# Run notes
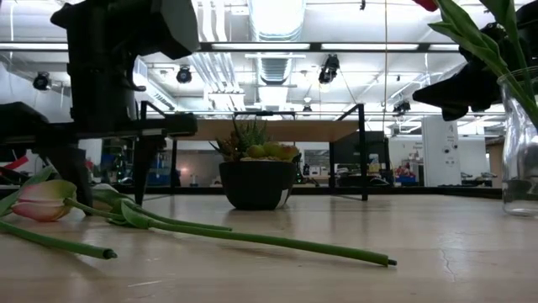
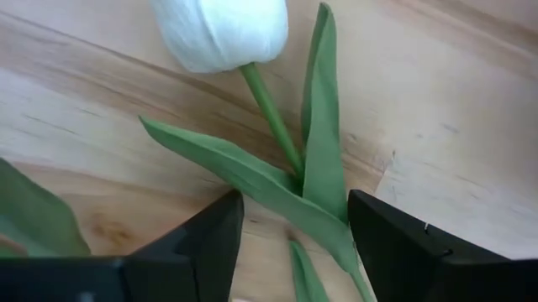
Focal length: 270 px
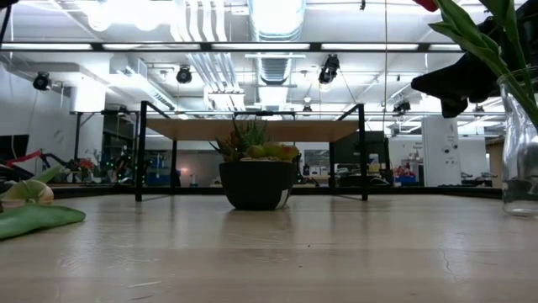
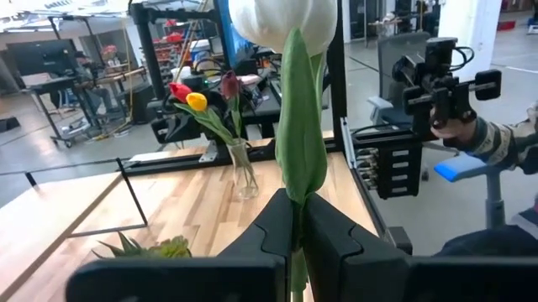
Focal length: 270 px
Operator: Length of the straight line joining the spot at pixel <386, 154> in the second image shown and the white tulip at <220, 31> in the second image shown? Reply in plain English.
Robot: About 0.073 m, straight-line.
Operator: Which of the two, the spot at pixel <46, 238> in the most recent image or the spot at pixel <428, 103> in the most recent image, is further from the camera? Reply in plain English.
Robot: The spot at pixel <428, 103> in the most recent image is farther.
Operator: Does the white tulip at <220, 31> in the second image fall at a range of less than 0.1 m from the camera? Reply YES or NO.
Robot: YES
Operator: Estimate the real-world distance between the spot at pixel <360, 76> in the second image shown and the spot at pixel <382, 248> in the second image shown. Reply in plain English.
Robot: I get 0.058 m.
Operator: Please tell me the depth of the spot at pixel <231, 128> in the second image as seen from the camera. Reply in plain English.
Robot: Approximately 0.100 m.
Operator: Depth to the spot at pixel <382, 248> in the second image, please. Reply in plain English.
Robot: Estimated at 0.079 m.
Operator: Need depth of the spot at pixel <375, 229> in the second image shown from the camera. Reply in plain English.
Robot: Maybe 0.083 m.
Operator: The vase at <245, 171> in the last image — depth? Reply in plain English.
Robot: Its depth is about 0.706 m.
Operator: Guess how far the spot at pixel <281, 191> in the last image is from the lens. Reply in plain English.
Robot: The camera is 0.103 m from the spot at pixel <281, 191> in the last image.
